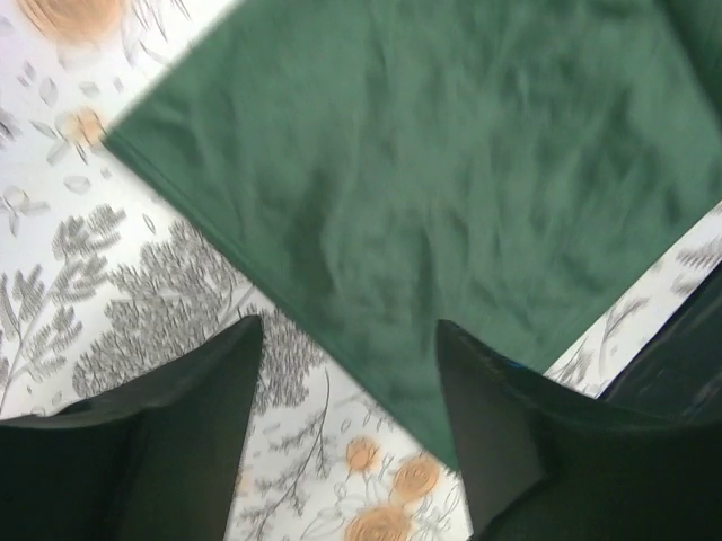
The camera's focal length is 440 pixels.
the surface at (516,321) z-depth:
9.6 inches
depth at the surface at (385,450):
9.6 inches
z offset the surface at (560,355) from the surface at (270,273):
1.9 inches
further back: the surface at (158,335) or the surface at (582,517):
the surface at (158,335)
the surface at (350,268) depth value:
8.5 inches
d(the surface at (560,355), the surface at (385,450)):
4.5 inches
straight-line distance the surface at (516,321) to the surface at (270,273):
5.4 inches
